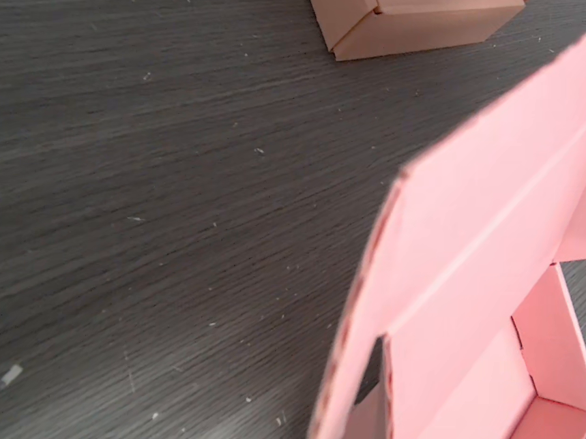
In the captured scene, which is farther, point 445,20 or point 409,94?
point 409,94

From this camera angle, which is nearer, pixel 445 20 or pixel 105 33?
pixel 105 33

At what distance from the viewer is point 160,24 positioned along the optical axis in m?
0.22

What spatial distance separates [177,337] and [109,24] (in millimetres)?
122

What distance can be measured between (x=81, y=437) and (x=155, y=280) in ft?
0.18

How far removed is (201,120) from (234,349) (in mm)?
94

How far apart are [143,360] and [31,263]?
0.05 metres

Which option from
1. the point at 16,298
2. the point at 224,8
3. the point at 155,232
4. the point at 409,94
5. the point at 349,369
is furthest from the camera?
the point at 409,94

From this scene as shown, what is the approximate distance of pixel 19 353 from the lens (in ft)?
0.57

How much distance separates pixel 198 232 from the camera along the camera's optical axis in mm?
206

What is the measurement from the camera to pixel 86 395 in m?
0.18

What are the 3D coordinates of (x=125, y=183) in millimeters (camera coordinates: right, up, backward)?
(-62, 13, -198)

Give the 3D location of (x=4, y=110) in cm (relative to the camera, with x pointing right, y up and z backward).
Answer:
(-9.7, 3.6, -18.5)

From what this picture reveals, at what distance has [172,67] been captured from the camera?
215 mm

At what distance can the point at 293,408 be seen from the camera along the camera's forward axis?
20.9 centimetres

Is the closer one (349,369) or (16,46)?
(349,369)

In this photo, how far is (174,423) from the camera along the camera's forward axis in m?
0.19

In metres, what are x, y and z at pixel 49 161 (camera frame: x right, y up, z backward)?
(-0.085, 0.019, -0.188)

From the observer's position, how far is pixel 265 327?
21.1 centimetres

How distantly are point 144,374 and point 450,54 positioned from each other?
0.26 m

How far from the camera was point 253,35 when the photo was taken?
235 mm

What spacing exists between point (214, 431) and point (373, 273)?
0.474 ft

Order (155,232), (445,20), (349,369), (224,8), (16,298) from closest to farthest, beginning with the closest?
1. (349,369)
2. (16,298)
3. (155,232)
4. (224,8)
5. (445,20)
